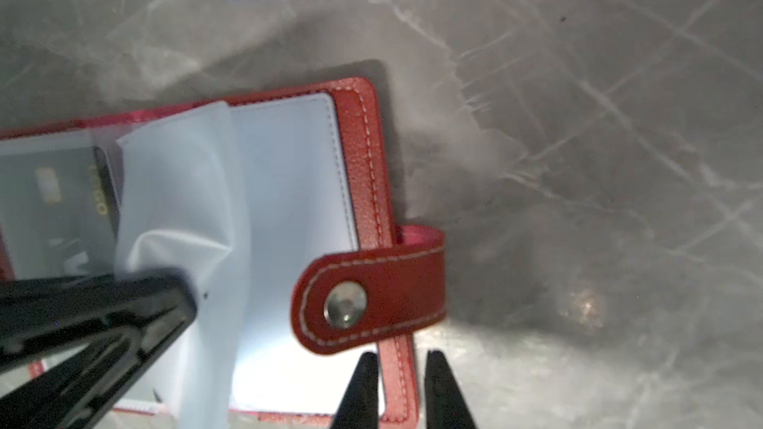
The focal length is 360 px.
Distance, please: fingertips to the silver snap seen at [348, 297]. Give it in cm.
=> Around 2.8 cm, I'd say.
